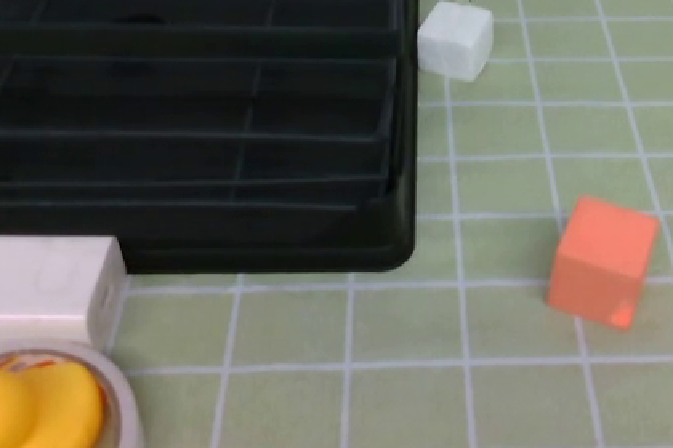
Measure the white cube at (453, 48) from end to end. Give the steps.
Actual span ≈ 4.2 cm
Edge pixels: (447, 79), (462, 3)
Span in the image = √((462 - 447)² + (79 - 3)²) = 77 px
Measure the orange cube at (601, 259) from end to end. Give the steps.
Actual span ≈ 4.9 cm
Edge pixels: (585, 317), (617, 207)
Span in the image = √((617 - 585)² + (317 - 207)²) = 115 px
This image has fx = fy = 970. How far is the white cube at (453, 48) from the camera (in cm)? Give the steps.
Distance from the camera = focal length · actual span / span in the image = 970 · 4.2 / 77 = 52.9 cm
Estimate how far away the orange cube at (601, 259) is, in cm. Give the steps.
Distance from the camera = focal length · actual span / span in the image = 970 · 4.9 / 115 = 41.3 cm
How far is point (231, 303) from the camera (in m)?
0.41
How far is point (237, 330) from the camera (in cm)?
40.1
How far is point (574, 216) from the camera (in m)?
0.40
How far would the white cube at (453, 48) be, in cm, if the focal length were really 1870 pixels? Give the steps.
Distance from the camera = focal length · actual span / span in the image = 1870 · 4.2 / 77 = 102.0 cm
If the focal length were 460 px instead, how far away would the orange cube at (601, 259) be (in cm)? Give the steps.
Distance from the camera = focal length · actual span / span in the image = 460 · 4.9 / 115 = 19.6 cm
